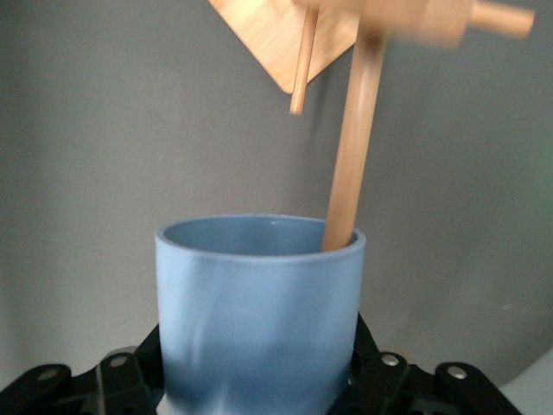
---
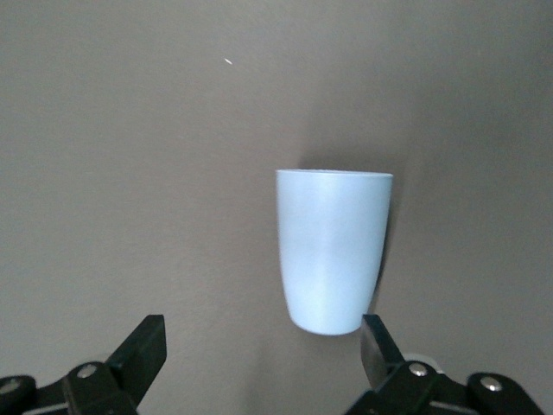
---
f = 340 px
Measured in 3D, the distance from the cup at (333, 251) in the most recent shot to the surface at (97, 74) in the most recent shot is 9.4 inches.
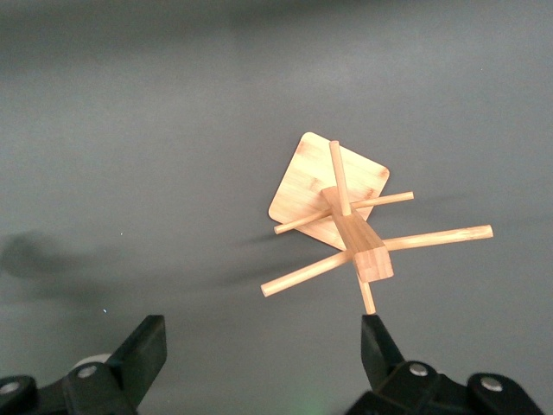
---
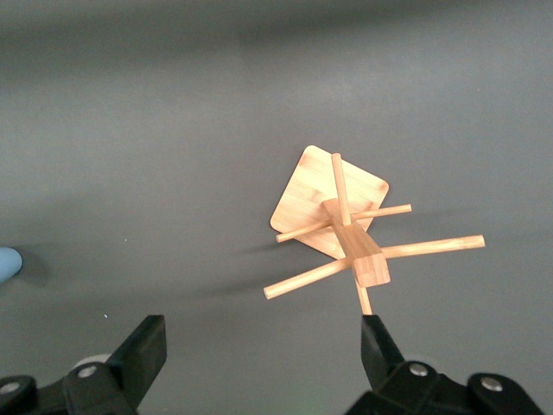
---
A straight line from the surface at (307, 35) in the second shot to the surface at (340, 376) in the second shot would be 10.7 inches long.
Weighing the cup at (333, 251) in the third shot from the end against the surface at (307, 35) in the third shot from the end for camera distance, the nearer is the cup at (333, 251) in the third shot from the end.
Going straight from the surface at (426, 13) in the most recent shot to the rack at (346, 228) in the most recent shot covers 16.7 inches.
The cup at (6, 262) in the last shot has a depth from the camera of 23.6 inches.
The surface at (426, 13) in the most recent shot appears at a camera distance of 21.4 inches.
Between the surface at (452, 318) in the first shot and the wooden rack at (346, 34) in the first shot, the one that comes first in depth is the wooden rack at (346, 34) in the first shot.
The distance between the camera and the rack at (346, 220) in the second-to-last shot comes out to 13.4 inches.
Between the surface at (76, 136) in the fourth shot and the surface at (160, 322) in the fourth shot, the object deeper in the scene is the surface at (76, 136) in the fourth shot.
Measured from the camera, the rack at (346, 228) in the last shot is 14.2 inches away.
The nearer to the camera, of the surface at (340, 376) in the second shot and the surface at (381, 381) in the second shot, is the surface at (381, 381) in the second shot.
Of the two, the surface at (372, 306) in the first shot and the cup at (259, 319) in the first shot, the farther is the surface at (372, 306) in the first shot.
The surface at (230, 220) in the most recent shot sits 24.0 inches from the camera.
